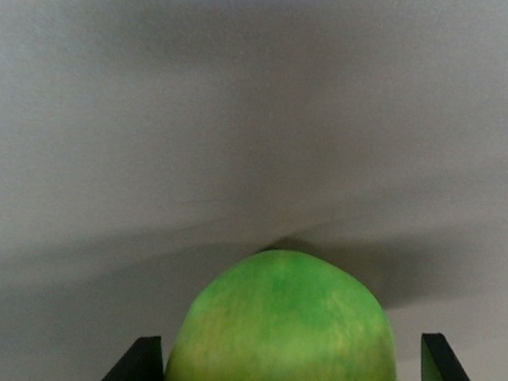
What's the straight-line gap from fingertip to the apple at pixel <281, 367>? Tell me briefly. The apple at pixel <281, 367> lies roughly 0.036 metres from the fingertips.
